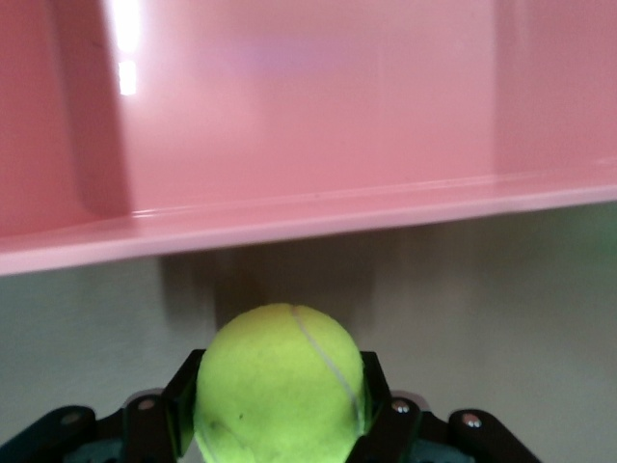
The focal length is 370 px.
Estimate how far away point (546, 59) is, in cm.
19.8
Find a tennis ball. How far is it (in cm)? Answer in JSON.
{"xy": [280, 399], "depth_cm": 11.6}
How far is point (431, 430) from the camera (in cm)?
10.6
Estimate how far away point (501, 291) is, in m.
0.201
